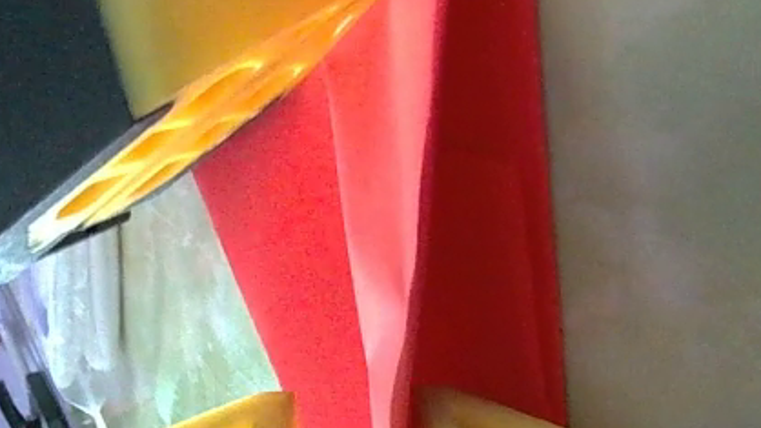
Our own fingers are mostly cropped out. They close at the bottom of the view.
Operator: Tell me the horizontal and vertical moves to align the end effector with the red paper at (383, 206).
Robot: I'd say 0.004 m right and 0.023 m up.
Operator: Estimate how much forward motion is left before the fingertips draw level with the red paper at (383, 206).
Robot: 0.017 m forward.
